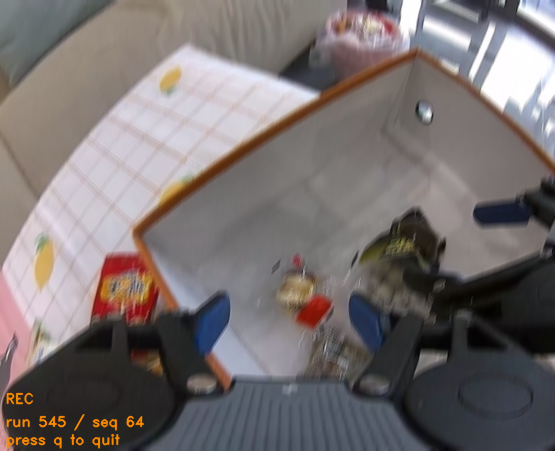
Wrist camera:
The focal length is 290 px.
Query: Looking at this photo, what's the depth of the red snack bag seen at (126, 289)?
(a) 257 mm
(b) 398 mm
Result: a
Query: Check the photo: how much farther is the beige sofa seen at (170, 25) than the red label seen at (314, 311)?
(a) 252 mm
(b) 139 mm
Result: a
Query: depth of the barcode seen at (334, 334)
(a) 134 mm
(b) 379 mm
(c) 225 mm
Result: c
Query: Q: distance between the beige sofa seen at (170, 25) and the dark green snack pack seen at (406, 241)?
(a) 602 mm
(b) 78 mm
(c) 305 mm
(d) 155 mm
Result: a
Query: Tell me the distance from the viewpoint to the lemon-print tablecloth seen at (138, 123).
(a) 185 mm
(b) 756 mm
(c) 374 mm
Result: c
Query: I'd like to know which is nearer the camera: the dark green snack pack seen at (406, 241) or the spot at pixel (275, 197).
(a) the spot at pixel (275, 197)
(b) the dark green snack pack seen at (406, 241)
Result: b
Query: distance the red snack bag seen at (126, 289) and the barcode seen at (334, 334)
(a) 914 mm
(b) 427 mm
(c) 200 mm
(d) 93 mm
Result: c
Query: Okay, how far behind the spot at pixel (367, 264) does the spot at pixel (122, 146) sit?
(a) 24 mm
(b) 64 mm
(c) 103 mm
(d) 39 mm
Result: c
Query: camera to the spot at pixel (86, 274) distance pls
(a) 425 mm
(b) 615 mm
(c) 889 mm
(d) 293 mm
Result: d
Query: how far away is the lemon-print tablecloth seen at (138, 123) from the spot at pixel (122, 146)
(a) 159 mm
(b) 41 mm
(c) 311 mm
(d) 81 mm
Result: b
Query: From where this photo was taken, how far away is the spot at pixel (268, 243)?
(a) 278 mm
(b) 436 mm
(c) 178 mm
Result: a
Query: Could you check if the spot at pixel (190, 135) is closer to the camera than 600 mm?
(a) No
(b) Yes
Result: b
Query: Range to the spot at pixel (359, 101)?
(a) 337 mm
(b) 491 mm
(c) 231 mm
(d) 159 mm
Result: c
